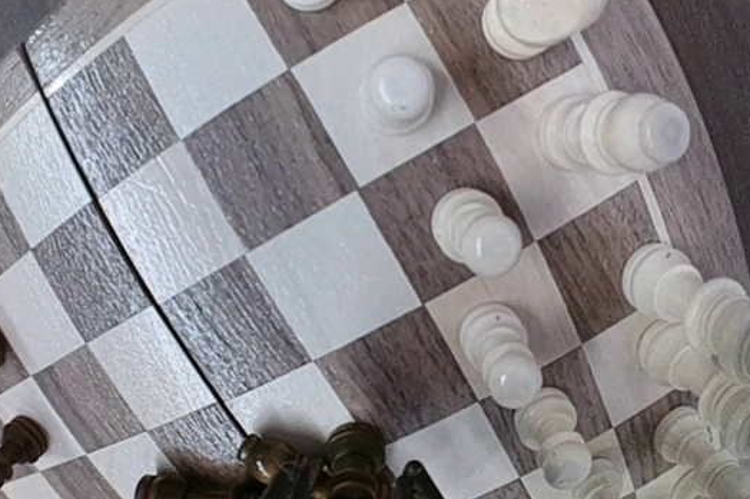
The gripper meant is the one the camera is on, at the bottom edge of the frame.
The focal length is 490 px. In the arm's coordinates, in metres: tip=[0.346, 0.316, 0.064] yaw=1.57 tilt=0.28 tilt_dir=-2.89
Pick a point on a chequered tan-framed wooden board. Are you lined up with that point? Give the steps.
Chequered tan-framed wooden board: at (198, 250)
Spot straight below the gripper: (354, 459)
Gap right in the picture ≈ -0.038 m
Gap up in the picture ≈ 0.045 m
Picture right, in the arm's axes = (cos(yaw), sin(yaw)) = (cos(1.57), sin(1.57)) = (0.001, 1.000)
Picture up, in the arm's axes = (-sin(yaw), cos(yaw)) = (-1.000, 0.001)
Move = gap right × picture right + gap up × picture up = -0.038 × (0.001, 1.000) + 0.045 × (-1.000, 0.001) = (-0.045, -0.038) m
New position = tip + move = (0.346, 0.316) + (-0.045, -0.038) = (0.301, 0.278) m
Distance to move = √((-0.045)² + (-0.038)²) = 0.059 m
Lined up (within 0.02 m)? 0.059 ≥ 0.02, so no
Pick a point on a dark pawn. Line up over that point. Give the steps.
Dark pawn: at (23, 446)
Spot straight below the gripper: (354, 459)
Gap right in the picture ≈ -0.106 m
Gap up in the picture ≈ -0.019 m, after correcting for the viewing angle (in raw pixels, the point is above the landing spot)
Picture right, in the arm's axes = (cos(yaw), sin(yaw)) = (cos(1.57), sin(1.57)) = (0.001, 1.000)
Picture up, in the arm's axes = (-sin(yaw), cos(yaw)) = (-1.000, 0.001)
Move = gap right × picture right + gap up × picture up = -0.106 × (0.001, 1.000) + (-0.019) × (-1.000, 0.001) = (0.019, -0.106) m
New position = tip + move = (0.346, 0.316) + (0.019, -0.106) = (0.365, 0.210) m
Distance to move = √(0.019² + (-0.106)²) = 0.108 m
Lined up before the move (within 0.02 m)? 0.108 ≥ 0.02, so no
